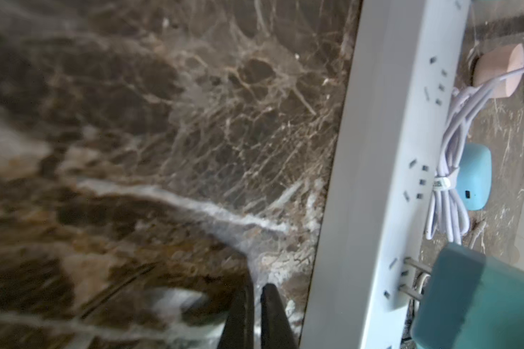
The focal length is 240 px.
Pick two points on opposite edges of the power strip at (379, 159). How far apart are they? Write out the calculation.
Actual size ≈ 4.5 cm
Edges: (336, 152), (434, 170)
Size in pixels = √((434 − 336)² + (170 − 152)²) = 100 px
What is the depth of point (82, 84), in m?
0.06
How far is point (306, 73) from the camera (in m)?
0.10
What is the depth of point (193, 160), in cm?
7.9
